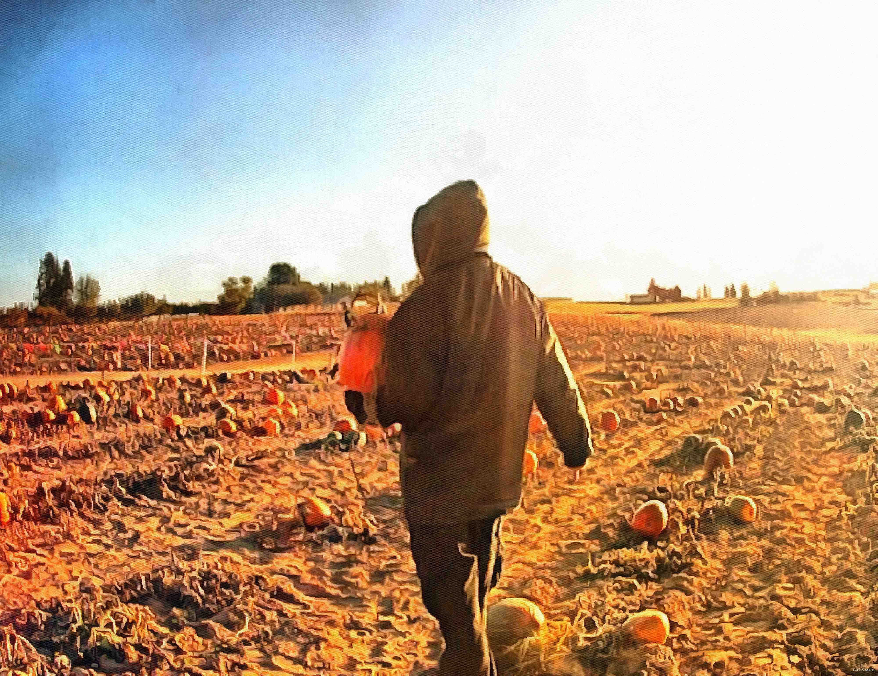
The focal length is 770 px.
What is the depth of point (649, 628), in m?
2.82
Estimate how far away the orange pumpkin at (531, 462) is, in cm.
386.1
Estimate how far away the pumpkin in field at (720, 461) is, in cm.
409.4
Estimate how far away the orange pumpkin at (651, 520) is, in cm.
360.7
